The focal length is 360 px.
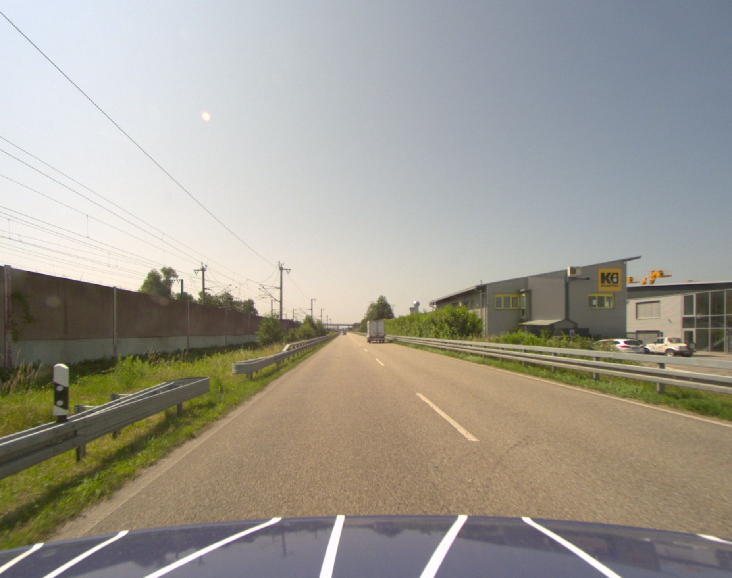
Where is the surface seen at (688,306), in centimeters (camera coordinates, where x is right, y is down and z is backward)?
(3316, 203, -3998)

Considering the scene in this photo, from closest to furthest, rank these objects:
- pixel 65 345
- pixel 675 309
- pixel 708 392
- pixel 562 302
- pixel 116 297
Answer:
pixel 708 392, pixel 65 345, pixel 116 297, pixel 562 302, pixel 675 309

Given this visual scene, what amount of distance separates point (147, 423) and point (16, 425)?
275 cm

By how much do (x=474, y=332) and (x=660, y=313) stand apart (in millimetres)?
29774

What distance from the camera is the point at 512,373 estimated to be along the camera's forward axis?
13.1 metres

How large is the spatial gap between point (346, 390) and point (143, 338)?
12.7 meters

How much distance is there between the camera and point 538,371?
13.1 m

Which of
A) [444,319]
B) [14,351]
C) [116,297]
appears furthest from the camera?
[444,319]

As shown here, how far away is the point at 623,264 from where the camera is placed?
112 ft

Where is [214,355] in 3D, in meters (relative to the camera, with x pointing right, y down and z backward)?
(-10.21, 4.42, -23.17)

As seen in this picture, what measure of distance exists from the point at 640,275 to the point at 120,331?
3647 inches

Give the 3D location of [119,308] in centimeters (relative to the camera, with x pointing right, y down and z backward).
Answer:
(-1101, 85, -1536)

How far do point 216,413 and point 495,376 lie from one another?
30.5 ft

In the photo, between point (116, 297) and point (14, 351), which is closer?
point (14, 351)

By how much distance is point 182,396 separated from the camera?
617 cm

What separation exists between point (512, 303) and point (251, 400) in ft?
96.3

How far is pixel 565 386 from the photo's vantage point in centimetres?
991

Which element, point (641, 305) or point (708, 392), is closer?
point (708, 392)

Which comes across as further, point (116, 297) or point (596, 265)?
point (596, 265)

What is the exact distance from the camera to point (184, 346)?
21.5 meters

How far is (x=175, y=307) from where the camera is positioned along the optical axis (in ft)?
67.6

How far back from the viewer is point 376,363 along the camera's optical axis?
1799 centimetres

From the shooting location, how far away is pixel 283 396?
913 centimetres
